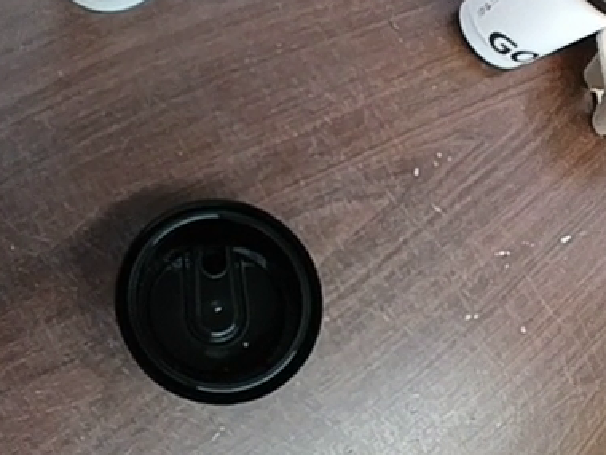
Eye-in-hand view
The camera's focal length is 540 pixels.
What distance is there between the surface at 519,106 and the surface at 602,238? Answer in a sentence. In the real scene, the surface at 519,106 and the surface at 602,238 are separated by 0.115 metres, point to point.
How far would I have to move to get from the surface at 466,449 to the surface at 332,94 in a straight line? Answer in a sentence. The direct distance between the surface at 466,449 and the surface at 332,94 works out to 0.220 metres.
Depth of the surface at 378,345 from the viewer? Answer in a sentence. Looking through the camera, the surface at 378,345 is about 0.280 metres away.
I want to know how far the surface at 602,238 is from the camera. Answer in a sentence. Seen from the camera, the surface at 602,238 lies at a depth of 0.355 metres.
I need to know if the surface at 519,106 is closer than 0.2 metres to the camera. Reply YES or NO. NO
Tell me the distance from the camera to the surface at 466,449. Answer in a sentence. From the lens, the surface at 466,449 is about 0.283 metres away.
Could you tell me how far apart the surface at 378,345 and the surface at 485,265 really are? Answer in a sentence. The distance separating the surface at 378,345 and the surface at 485,265 is roughly 0.088 metres.
